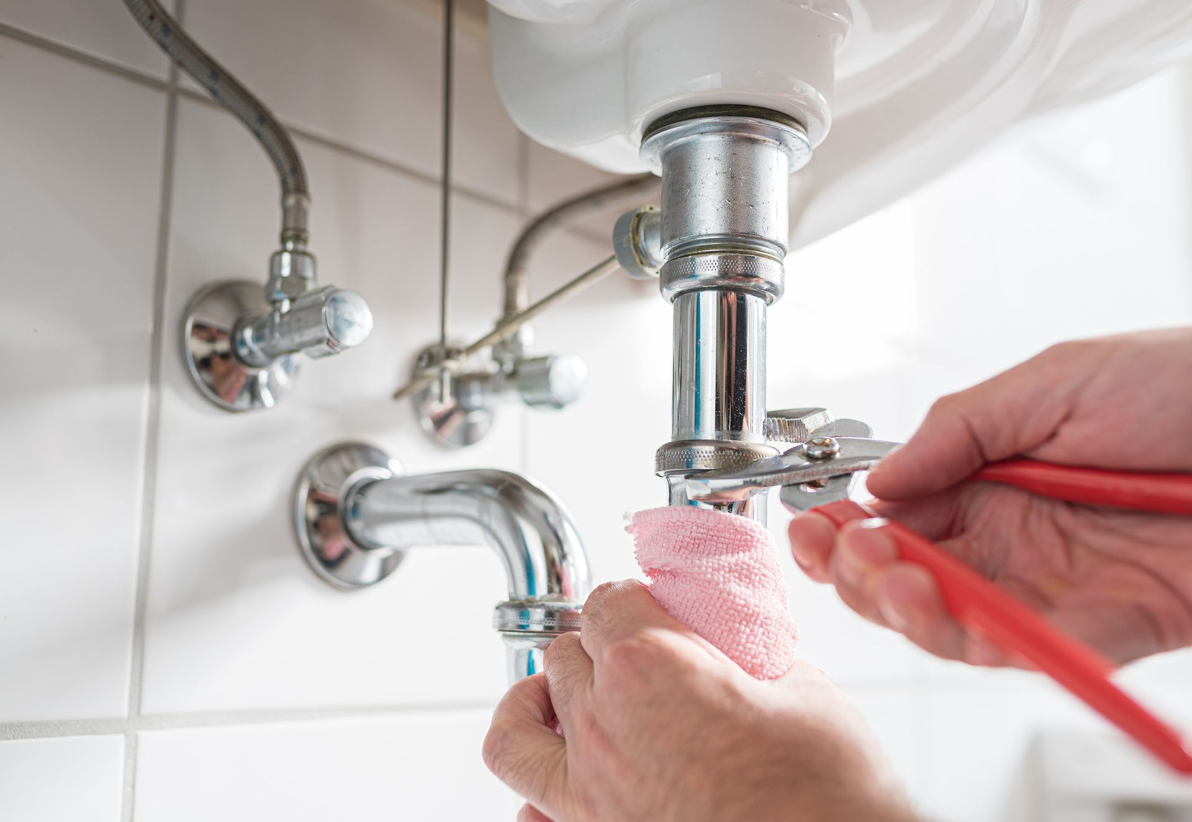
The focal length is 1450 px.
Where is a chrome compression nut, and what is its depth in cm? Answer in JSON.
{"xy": [724, 274], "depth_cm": 51.0}
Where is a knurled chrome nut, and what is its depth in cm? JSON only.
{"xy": [708, 455], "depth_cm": 50.2}
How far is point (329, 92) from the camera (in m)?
0.668
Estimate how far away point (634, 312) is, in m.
0.806
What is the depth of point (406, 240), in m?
0.690
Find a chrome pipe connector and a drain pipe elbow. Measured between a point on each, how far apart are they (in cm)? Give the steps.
Chrome pipe connector: at (720, 278), depth ≈ 51.1 cm
Drain pipe elbow: at (436, 514), depth ≈ 60.4 cm
Gap across the image ≈ 14.2 cm
Depth gap = 60.4 − 51.1 = 9.3 cm
Total distance = √(gap across the image² + depth gap²) = √(14.2² + 9.3²) = 17.0 cm
